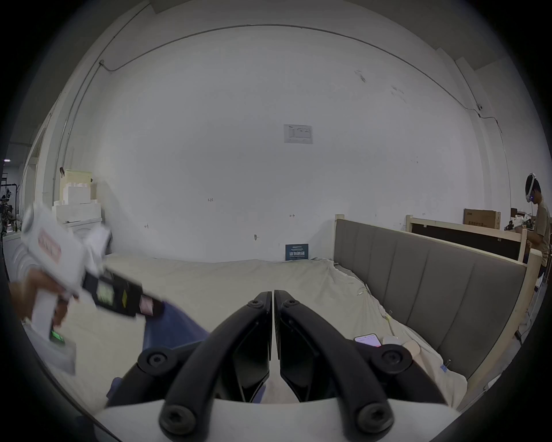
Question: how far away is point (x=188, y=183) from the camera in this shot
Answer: Maybe 113.4 cm.

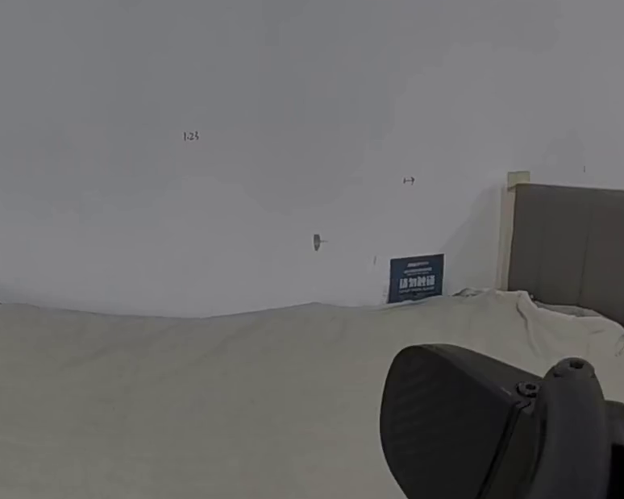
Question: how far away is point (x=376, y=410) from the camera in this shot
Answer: Maybe 74.2 cm.

